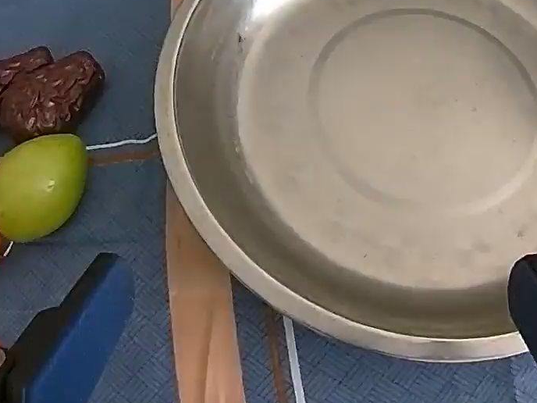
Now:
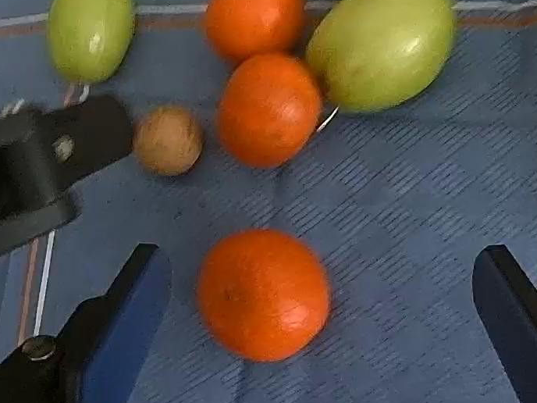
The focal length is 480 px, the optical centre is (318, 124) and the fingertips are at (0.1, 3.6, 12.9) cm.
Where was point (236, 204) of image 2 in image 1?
out of view
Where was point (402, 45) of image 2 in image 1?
[32, 192]
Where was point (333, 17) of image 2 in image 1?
out of view
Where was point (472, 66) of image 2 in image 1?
[109, 195]
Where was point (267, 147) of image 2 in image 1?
out of view
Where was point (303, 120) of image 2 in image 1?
out of view
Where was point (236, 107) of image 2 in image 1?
out of view
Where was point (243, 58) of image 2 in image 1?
out of view
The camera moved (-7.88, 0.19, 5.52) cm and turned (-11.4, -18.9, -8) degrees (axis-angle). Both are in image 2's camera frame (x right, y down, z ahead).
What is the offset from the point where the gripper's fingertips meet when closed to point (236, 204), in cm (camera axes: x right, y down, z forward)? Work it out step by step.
Same point in image 1: out of view, so can't triangulate
Estimated depth ~ 16.4 cm
Right of the camera = (x - centre x) * depth / focal length = (236 - 318) * 16.4 / 480 = -2.8 cm
Down from the camera = (y - centre y) * depth / focal length = (204 - 124) * 16.4 / 480 = 2.7 cm
Offset = (right, down, depth) - fingertips = (-2.8, 2.7, 16.4) - (0.1, 3.6, 12.9) = (-2.9, -0.9, 3.5) cm
Between the fingers? no
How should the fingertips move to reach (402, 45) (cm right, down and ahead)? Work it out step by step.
Same point in image 1: (32, 192)
Lens distortion: too large to triangulate
Estimated depth ~ 13.7 cm
Right of the camera = (x - centre x) * depth / focal length = (402 - 318) * 13.7 / 480 = 2.4 cm
Down from the camera = (y - centre y) * depth / focal length = (45 - 124) * 13.7 / 480 = -2.3 cm
Offset = (right, down, depth) - fingertips = (2.4, -2.3, 13.7) - (0.1, 3.6, 12.9) = (2.3, -5.9, 0.8) cm
Between the fingers? no
